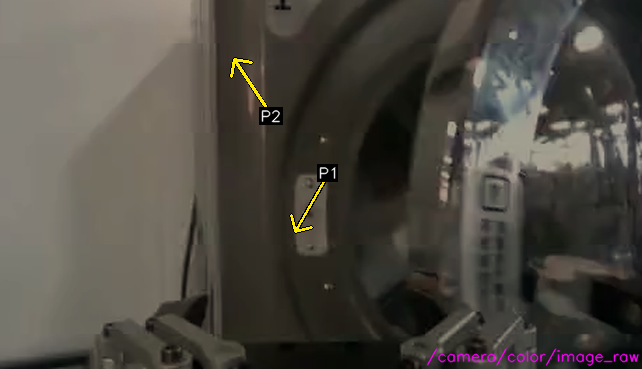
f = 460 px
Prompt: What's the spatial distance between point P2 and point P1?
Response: 0.184m.

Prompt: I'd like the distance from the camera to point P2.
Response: 0.456m.

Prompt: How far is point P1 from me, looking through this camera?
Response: 0.479m.

